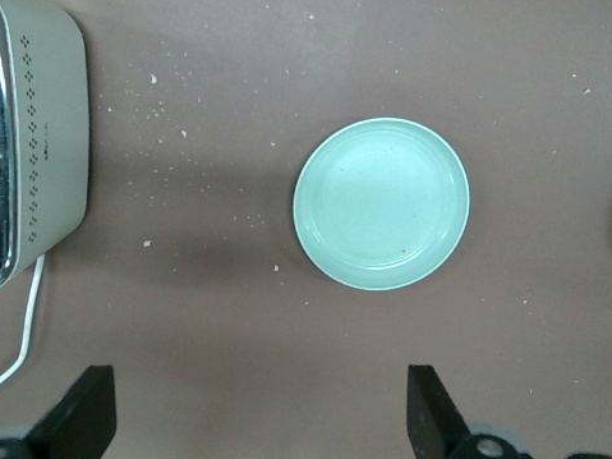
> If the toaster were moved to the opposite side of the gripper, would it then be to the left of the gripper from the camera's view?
No.
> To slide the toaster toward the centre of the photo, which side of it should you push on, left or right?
Left.
